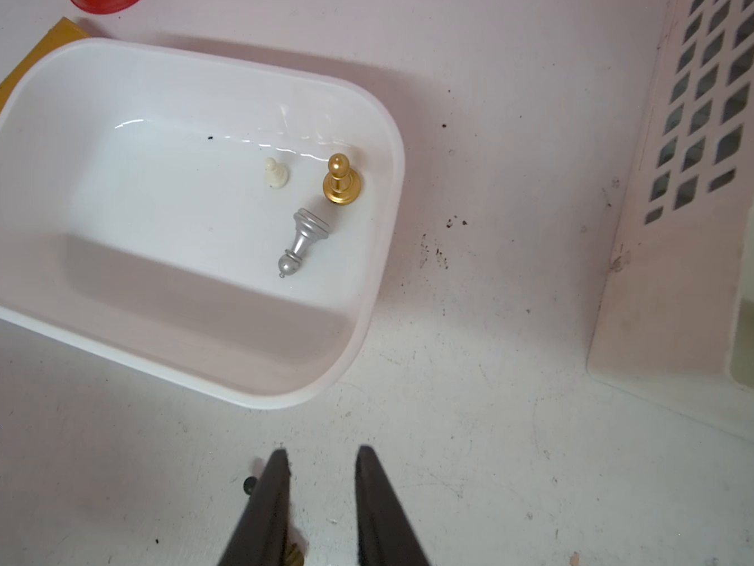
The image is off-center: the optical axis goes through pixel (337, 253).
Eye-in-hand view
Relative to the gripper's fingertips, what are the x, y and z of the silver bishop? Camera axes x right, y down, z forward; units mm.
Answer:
(-16, -56, 157)
